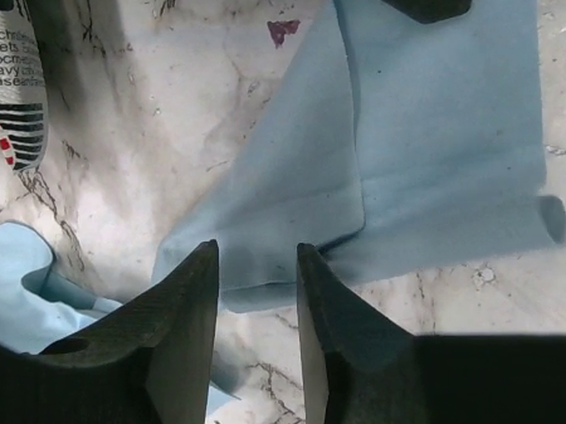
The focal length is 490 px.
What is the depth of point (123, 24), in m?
0.152
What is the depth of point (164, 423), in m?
0.075
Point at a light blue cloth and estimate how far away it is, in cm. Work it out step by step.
Pixel: (394, 151)
Opposite edges: (320, 14), (379, 278)
Apparent size = sqrt((379 - 320)^2 + (278 - 14)^2) = 271 px
Actual size: about 8.4 cm
Distance = focal length * actual size / apparent size = 490 * 8.4 / 271 = 15.2 cm
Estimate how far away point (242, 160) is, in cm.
15.8
